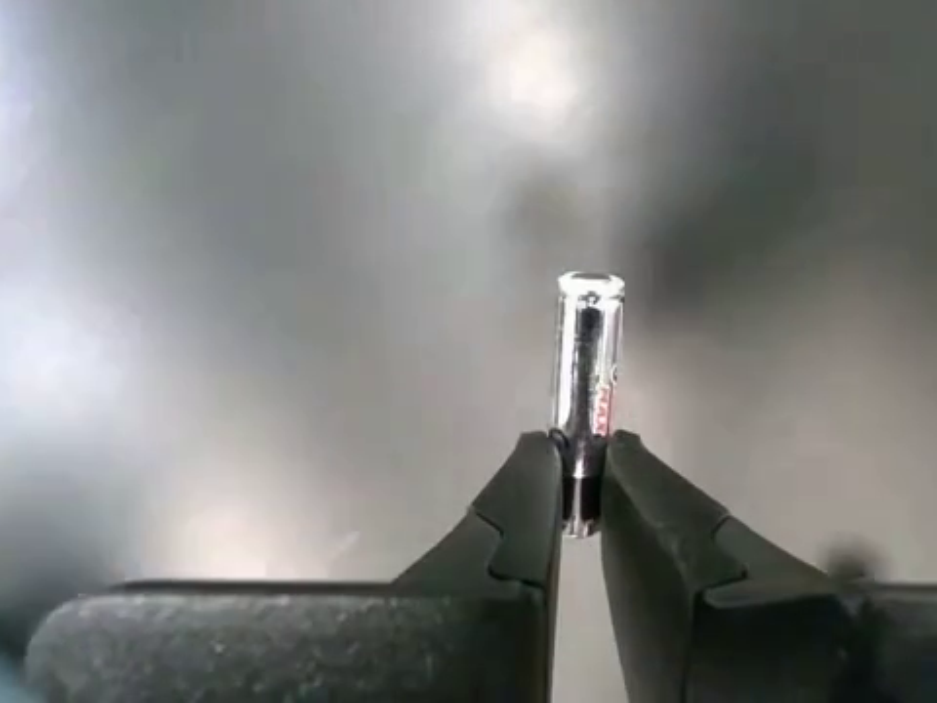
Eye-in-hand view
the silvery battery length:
4.3 cm
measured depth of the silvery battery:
10.0 cm
